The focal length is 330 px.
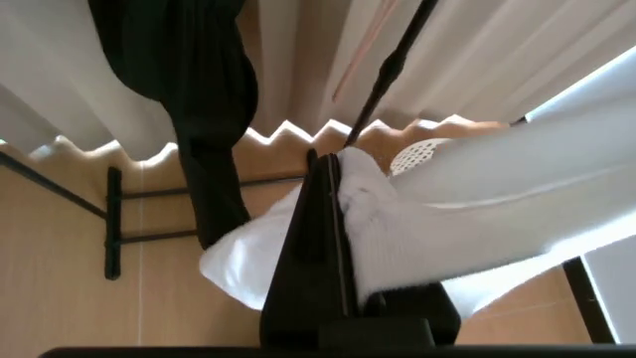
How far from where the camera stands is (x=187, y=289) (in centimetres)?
112.9

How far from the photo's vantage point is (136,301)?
109.1 cm

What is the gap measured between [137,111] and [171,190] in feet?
1.11

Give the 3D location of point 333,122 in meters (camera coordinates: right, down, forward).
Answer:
(0.079, -0.240, 1.408)

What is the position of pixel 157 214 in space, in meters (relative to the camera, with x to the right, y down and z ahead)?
(-0.584, 0.134, 1.201)

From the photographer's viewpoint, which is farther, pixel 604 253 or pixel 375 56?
pixel 604 253

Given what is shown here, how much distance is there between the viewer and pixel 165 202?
122.1 centimetres

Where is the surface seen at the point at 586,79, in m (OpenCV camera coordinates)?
(1.022, -0.372, 1.208)

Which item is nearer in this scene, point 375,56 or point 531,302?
point 375,56

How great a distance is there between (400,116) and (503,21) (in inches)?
20.97

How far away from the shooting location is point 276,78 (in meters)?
1.02

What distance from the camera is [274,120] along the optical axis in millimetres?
1255

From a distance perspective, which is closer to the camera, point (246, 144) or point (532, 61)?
point (532, 61)

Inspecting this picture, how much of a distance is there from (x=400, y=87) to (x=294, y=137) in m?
0.48

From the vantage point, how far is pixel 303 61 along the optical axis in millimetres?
976

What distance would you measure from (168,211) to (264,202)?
1.176 feet

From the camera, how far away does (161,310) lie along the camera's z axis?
3.594ft

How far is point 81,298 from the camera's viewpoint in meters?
1.06

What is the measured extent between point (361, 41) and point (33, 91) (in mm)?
897

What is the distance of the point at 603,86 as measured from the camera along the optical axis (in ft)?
3.78

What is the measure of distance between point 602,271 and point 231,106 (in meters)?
1.53
